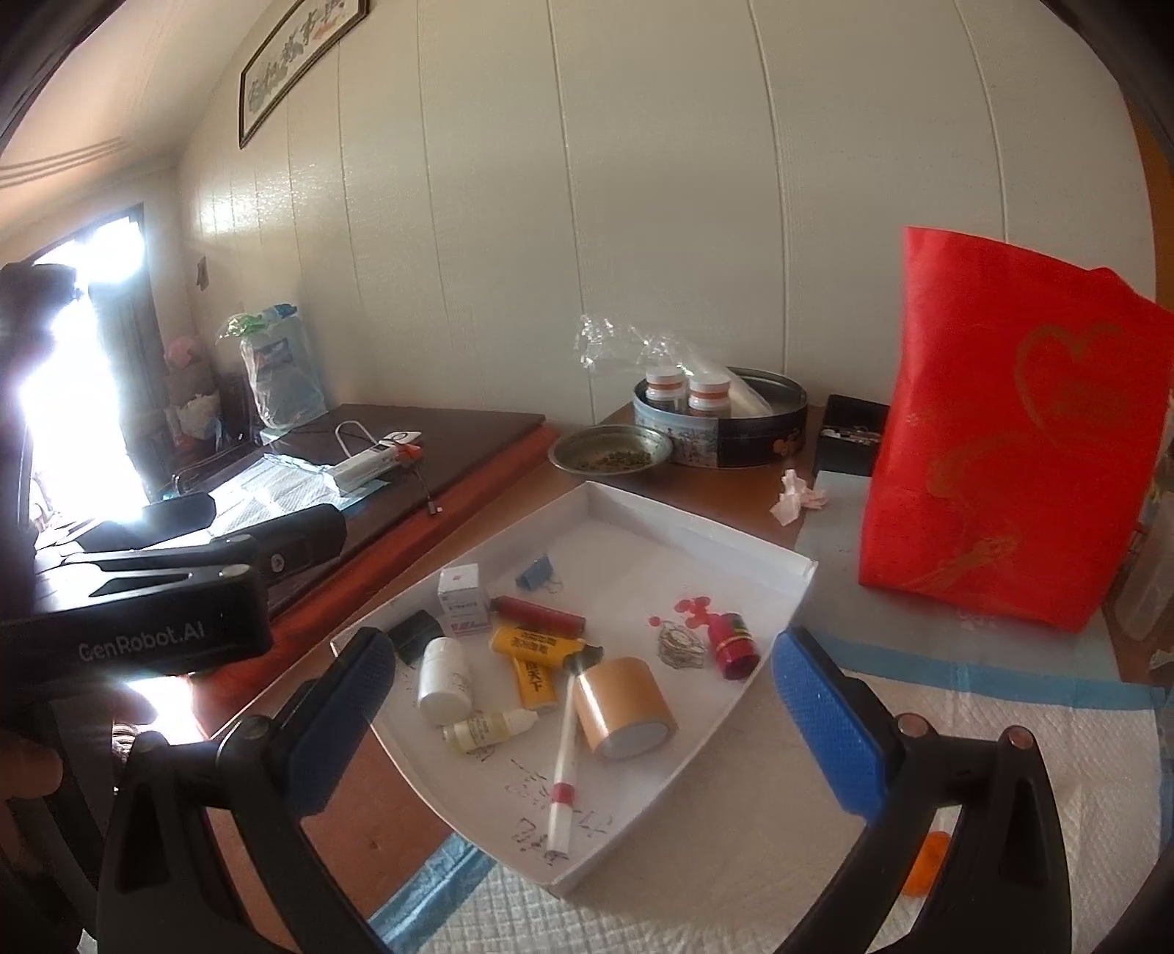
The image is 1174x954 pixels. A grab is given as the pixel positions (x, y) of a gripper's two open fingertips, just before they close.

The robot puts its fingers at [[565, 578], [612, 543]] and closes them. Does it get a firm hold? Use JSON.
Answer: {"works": false, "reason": "misses"}

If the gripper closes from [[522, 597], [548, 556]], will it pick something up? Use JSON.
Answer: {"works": true}

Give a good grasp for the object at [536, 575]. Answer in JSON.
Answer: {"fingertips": [[512, 598], [558, 555]]}

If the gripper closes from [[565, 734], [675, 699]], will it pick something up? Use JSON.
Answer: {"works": true}

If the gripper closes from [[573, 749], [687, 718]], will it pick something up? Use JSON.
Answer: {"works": true}

